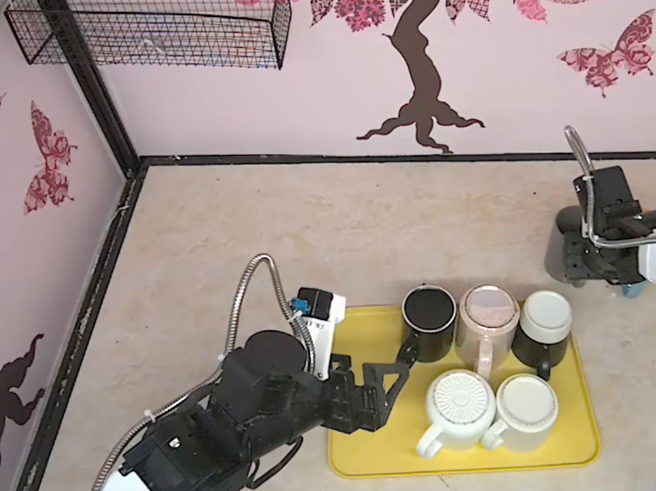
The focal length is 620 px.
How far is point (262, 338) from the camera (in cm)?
56.8
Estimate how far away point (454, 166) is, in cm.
123.7
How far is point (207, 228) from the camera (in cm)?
112.8
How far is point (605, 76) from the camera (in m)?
1.17
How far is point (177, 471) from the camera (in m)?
0.51
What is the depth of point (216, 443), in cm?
54.4
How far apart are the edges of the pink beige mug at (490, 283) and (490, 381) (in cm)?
13.8
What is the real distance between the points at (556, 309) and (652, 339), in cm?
20.1
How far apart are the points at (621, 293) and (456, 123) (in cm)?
45.1
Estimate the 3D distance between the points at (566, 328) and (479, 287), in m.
0.14
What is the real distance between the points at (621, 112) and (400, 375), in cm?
77.8
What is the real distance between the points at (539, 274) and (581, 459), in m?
0.31
